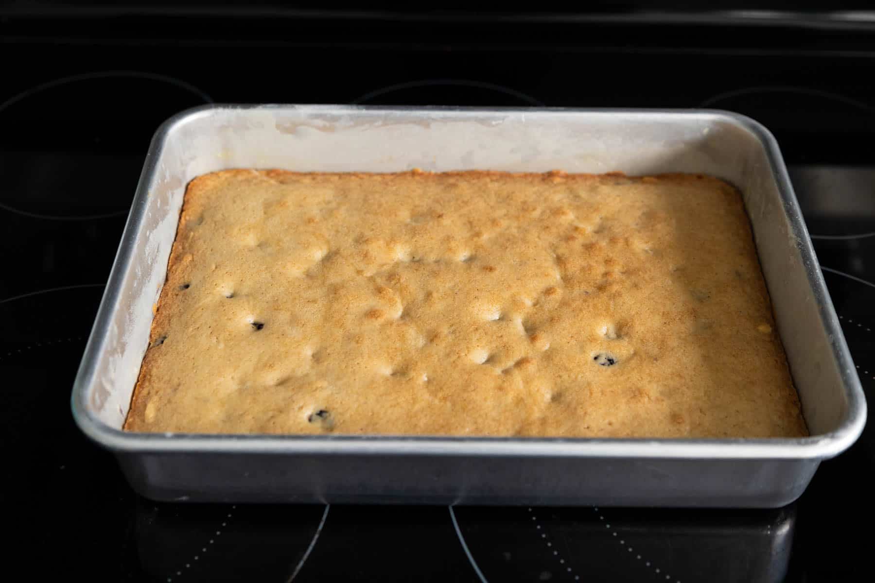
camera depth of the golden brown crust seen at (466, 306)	67 cm
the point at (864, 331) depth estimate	71 cm
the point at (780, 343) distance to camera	66 cm
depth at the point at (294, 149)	75 cm
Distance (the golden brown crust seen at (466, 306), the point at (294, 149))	15 cm
